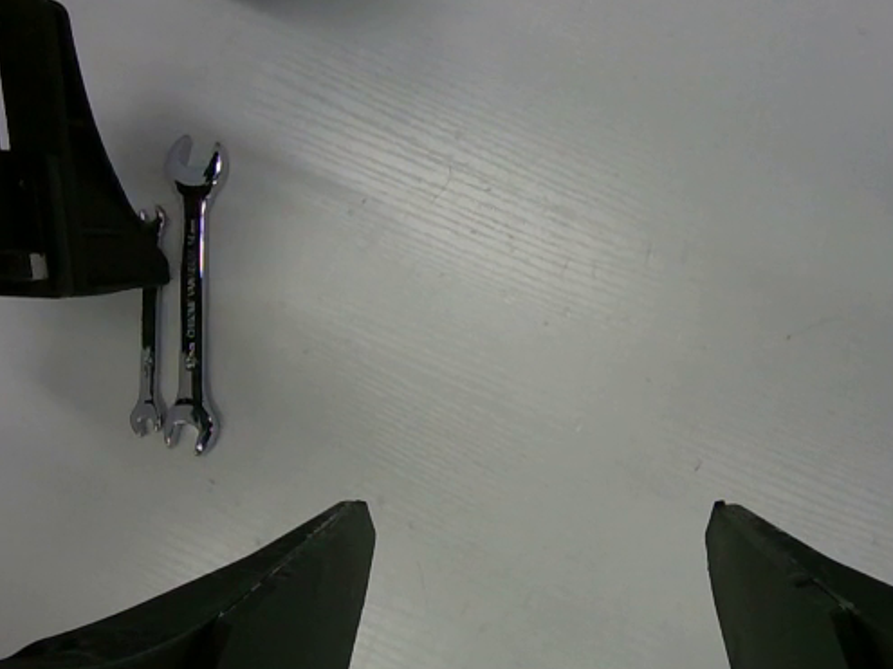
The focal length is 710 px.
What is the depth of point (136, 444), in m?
0.33
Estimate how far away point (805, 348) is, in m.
0.30
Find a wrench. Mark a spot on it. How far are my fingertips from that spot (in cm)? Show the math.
Where the fingertips would meet: at (535, 518), depth ≈ 14.9 cm
Wrench: at (199, 183), depth ≈ 33.2 cm
Forward = object depth - fingertip depth = 33.2 - 14.9 = 18.3 cm
Right of the fingertips ≈ -15.8 cm
Down from the fingertips ≈ -13.2 cm
Total distance = √(forward² + right² + down²) = √(18.3² + (-15.8)² + (-13.2)²) = 27.5 cm
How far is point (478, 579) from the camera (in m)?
0.31
